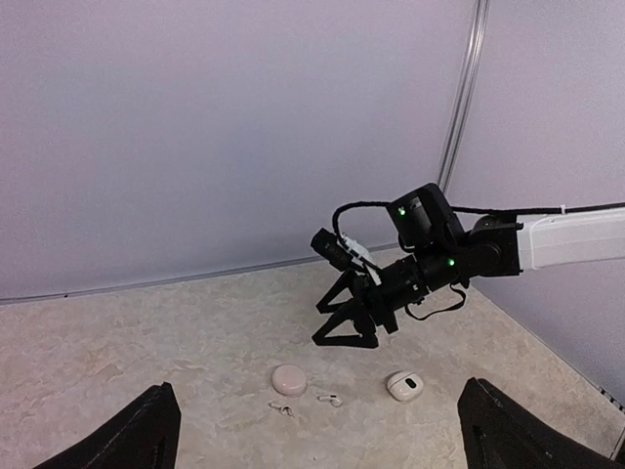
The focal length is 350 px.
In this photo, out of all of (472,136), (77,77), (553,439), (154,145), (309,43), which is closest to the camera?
(553,439)

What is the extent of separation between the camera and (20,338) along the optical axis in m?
0.41

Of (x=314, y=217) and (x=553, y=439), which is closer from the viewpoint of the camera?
(x=553, y=439)

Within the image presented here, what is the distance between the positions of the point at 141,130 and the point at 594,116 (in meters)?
0.86

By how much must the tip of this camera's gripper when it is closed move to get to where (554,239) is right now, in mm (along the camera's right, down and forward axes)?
(256, -46, 213)

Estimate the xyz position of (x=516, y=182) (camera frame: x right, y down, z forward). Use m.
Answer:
(0.478, -0.125, 0.713)

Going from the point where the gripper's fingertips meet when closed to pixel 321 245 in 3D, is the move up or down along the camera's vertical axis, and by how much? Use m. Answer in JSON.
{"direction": "up", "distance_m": 0.038}

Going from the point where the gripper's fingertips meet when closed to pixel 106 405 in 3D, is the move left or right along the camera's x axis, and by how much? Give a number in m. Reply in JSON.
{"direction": "left", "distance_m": 0.276}

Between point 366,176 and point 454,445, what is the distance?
57.9cm

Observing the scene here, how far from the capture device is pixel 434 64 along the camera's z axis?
2.342 feet

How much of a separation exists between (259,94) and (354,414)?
535 millimetres

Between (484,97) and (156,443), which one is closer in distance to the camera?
(156,443)

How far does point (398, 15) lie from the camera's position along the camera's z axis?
608 mm

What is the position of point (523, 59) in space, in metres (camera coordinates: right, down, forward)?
(0.493, -0.412, 0.631)

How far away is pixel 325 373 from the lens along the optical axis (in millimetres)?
492

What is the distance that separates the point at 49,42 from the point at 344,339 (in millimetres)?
605

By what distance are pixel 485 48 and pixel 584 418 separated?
855 millimetres

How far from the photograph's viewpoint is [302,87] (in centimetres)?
60.0

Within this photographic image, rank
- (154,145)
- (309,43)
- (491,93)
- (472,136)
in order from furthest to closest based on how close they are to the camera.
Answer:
(472,136), (491,93), (309,43), (154,145)

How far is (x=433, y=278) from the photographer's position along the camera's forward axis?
40.3 centimetres

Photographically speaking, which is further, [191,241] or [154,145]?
[191,241]

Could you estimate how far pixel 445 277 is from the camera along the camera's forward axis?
396 millimetres

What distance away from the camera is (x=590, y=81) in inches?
19.82

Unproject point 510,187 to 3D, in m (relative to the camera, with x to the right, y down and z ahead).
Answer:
(0.471, -0.115, 0.729)

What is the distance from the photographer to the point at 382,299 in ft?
1.34

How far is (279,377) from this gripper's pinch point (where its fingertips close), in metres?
0.39

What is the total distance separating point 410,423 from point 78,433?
446mm
